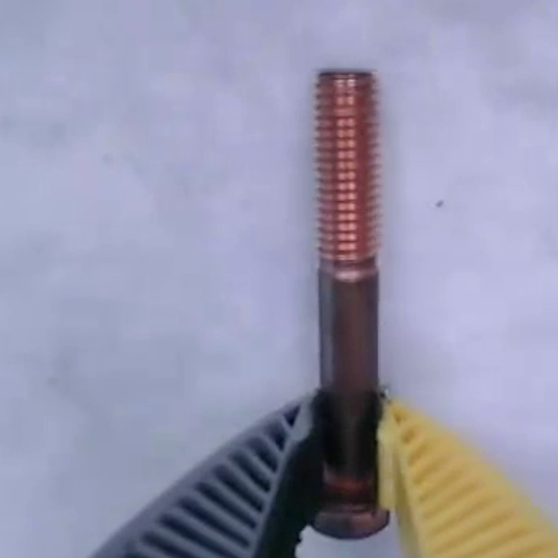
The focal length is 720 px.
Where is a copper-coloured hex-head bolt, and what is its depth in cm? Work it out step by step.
Location: (348, 405)
Endpoints: (351, 70), (351, 538)
Apparent span = 538 − 70 = 468 px
Physical span ≈ 7.8 cm
Depth = focal length × physical span ÷ apparent span = 720 × 7.8 ÷ 468 = 12.0 cm
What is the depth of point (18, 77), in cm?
12.2
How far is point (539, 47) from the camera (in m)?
0.115
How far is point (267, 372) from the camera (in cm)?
14.0
